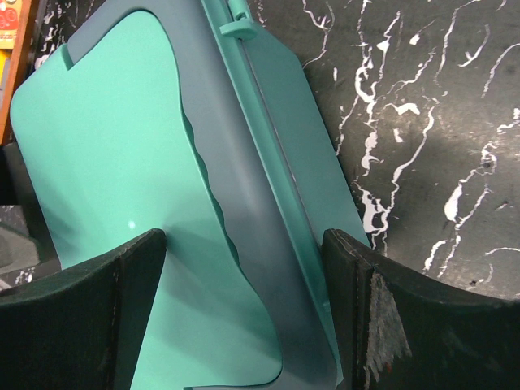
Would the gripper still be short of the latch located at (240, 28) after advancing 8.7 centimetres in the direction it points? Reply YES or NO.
NO
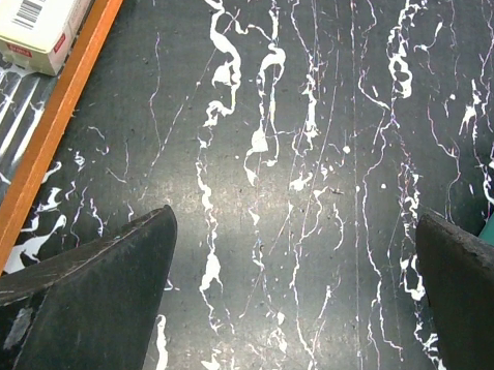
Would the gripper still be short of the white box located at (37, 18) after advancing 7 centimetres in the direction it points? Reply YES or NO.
YES
